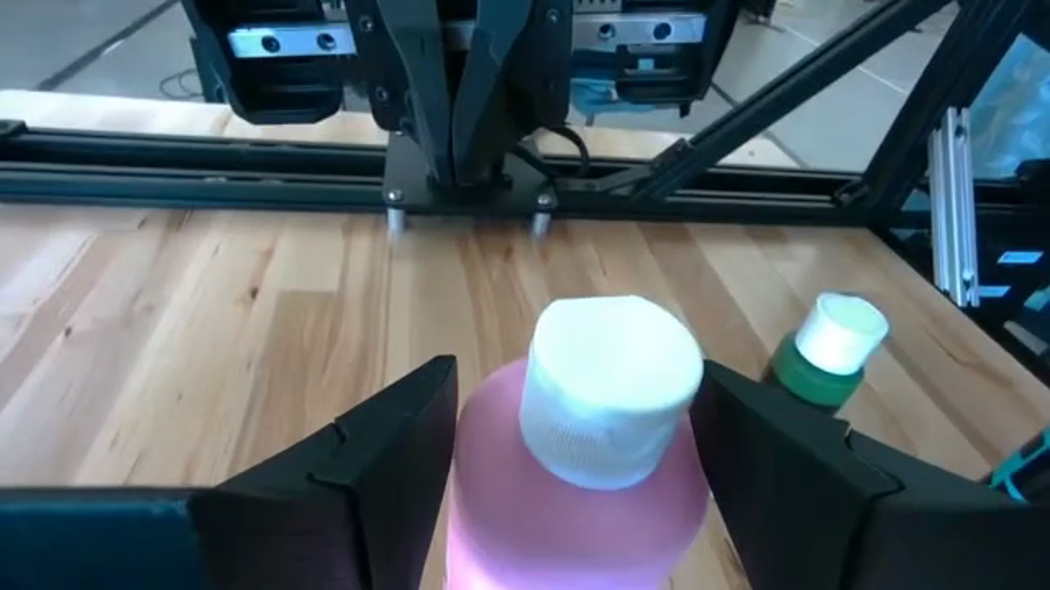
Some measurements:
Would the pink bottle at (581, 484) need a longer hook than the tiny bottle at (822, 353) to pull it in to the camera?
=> No
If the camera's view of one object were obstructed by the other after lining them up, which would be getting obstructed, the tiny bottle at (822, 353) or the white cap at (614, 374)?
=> The tiny bottle
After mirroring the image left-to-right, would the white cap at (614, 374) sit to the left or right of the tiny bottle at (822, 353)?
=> Right
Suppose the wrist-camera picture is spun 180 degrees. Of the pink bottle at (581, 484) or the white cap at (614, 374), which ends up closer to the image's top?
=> The pink bottle
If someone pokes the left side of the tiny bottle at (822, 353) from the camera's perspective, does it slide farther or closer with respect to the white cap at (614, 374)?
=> Farther
